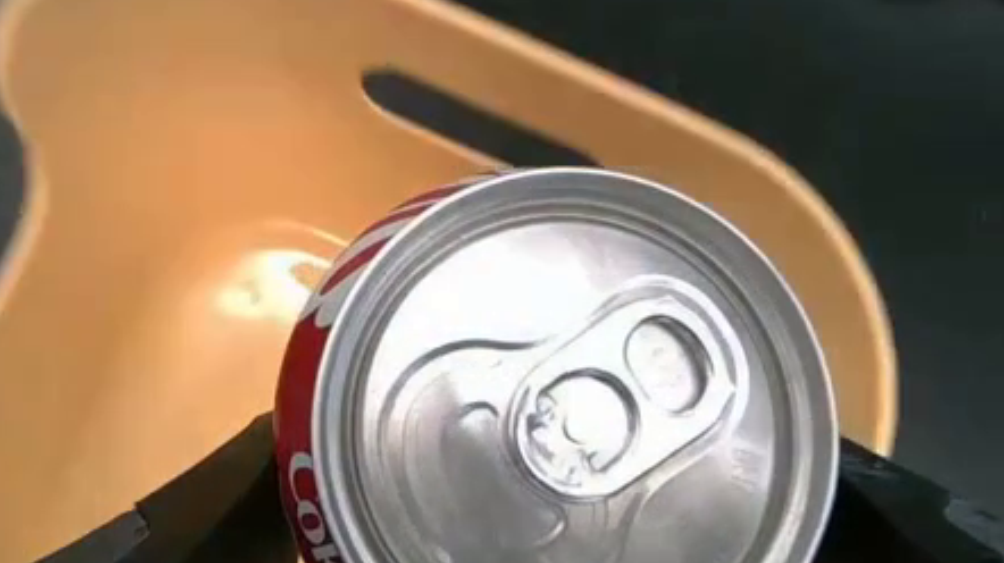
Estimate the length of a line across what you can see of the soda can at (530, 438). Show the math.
Actual size ≈ 5.9 cm
Opposite edges: (278, 438), (837, 438)
Size in the image = 837 - 278 = 559 px
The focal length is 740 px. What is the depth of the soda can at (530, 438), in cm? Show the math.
Distance = focal length * actual size / size in the image = 740 * 5.9 / 559 = 7.8 cm
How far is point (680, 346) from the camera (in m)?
0.08
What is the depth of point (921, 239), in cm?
28.2
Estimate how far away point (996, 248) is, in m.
0.28
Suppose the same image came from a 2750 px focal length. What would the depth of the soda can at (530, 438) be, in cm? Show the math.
Distance = focal length * actual size / size in the image = 2750 * 5.9 / 559 = 29.0 cm
